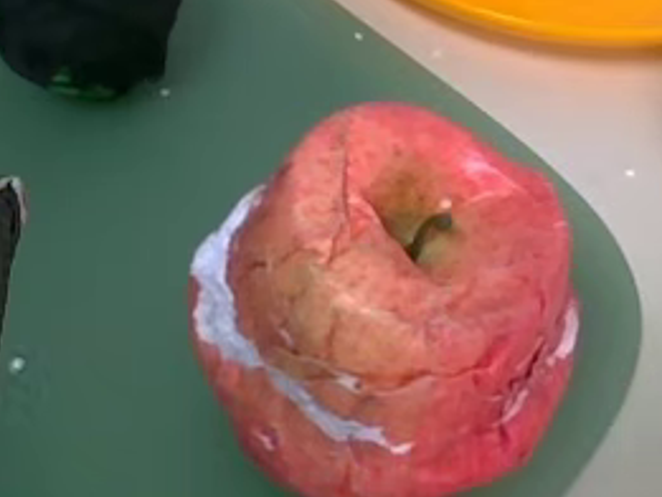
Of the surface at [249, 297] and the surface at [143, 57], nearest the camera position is the surface at [249, 297].
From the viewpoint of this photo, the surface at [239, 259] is 19.5 centimetres away.
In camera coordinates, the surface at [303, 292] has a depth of 17.7 centimetres.
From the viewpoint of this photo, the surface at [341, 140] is 19.3 centimetres away.
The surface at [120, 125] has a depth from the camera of 28.9 centimetres.
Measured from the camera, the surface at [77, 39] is 26.2 centimetres away.
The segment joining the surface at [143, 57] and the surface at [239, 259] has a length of 10.4 centimetres.
